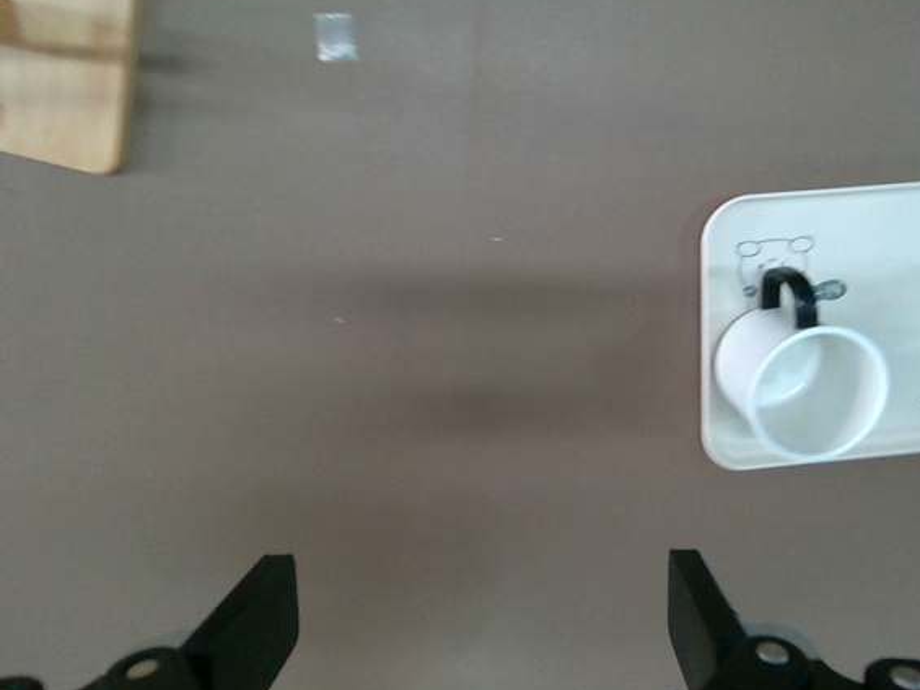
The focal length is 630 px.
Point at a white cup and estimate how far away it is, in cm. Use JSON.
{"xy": [808, 384], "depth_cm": 50.6}
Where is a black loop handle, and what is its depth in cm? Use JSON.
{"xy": [775, 275], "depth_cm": 45.7}
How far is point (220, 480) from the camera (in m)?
0.49
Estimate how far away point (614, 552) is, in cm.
53.2
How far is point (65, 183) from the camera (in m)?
0.43
